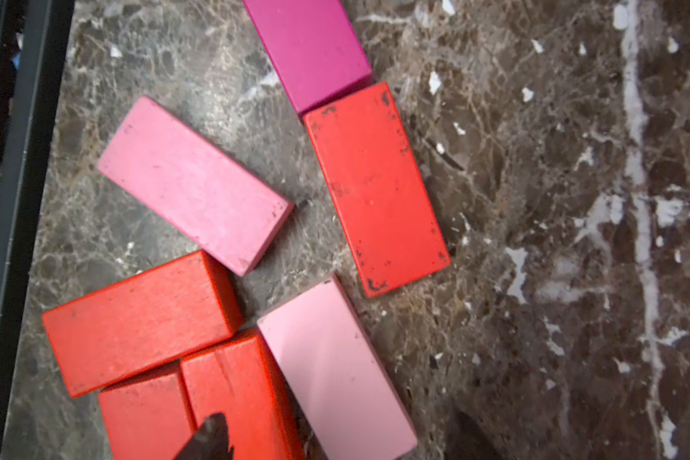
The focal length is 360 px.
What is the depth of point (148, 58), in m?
0.135
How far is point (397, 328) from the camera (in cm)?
13.6
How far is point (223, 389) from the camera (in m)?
0.123
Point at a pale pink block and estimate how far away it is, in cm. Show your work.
Location: (336, 383)
Endpoints: (298, 403), (378, 360)
Apparent span = √((378 - 298)² + (403 - 360)²) = 91 px
Real span ≈ 3.0 cm
Distance from the camera = focal length × real span / apparent span = 360 × 3.0 / 91 = 11.9 cm
